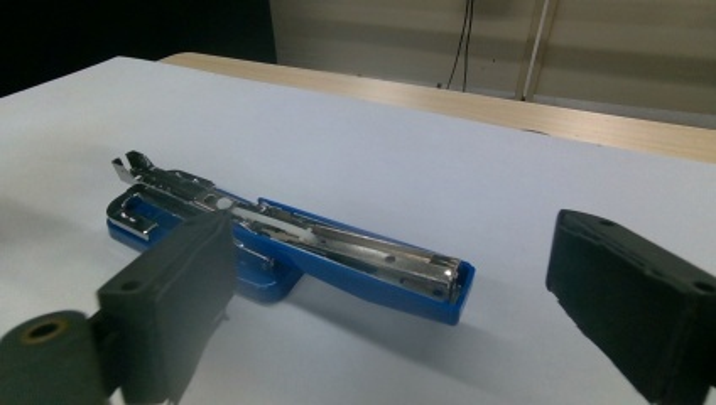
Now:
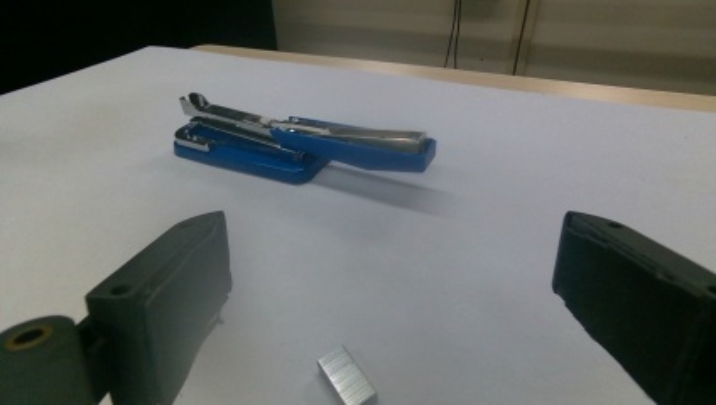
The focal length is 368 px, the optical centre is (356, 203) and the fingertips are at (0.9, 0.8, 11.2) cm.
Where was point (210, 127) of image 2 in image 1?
[152, 204]
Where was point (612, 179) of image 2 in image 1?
out of view
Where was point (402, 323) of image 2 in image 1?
out of view
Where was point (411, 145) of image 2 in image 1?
[439, 283]
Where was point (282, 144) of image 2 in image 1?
[246, 244]
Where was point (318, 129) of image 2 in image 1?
[296, 228]
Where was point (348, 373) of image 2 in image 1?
out of view
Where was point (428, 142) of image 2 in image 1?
[463, 273]
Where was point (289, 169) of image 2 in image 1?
[256, 283]
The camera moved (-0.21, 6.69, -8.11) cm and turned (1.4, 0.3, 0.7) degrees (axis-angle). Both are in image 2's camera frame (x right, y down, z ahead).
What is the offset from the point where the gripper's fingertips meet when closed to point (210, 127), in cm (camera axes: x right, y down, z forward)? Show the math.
Match in image 1: (152, 204)
Lens distortion: small
With the camera's turn undone = (152, 204) rotated by (-1.4, -0.3, -0.7) degrees = (149, 216)
Parallax in y = 216 - 127 = 89 px
Pixels from centre = 216 - 203 = 13 px
Depth = (focal length × move down - pixels from centre × move ahead) / parallax = (368 × 6.69 - 13 × (-8.11)) / 89 = (2461.92 - (-105.43)) / 89 = 2567.35 / 89 = 28.8 cm
Right of the camera = (x - centre x) × depth / focal length = (210 - 356) × 28.8 / 368 = -11.4 cm
Down from the camera = (y - centre y) × depth / focal length = (127 - 203) × 28.8 / 368 = -5.9 cm
From the fingertips = (right, down, depth) - fingertips = (-11.4, -5.9, 28.8) - (0.9, 0.8, 11.2) = (-12.3, -6.7, 17.6) cm
Would the fingertips close on that exact spot? no
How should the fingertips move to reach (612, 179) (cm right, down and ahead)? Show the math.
Match in image 1: out of view, so can't triangulate
Estimated depth ≈ 24.0 cm
Right of the camera ≈ 16.9 cm
Down from the camera ≈ -1.6 cm
From the fingertips = (right, down, depth) - fingertips = (16.9, -1.6, 24.0) - (0.9, 0.8, 11.2) = (16.0, -2.4, 12.8) cm
Would the fingertips close on that exact spot? no
